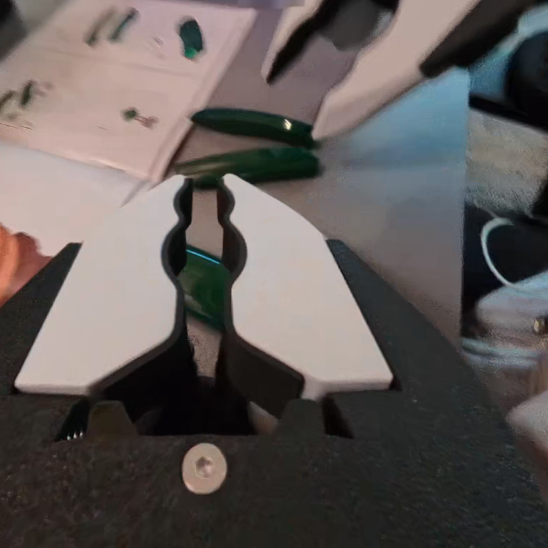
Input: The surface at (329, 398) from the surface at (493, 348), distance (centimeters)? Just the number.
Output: 17.3
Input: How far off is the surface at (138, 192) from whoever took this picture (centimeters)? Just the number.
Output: 20.4
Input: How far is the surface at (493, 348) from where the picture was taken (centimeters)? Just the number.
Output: 21.6
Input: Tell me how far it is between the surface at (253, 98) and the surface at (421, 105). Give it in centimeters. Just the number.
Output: 11.0
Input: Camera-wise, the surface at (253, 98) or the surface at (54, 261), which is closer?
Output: surface at (54, 261)
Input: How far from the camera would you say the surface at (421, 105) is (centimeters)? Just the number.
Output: 25.5
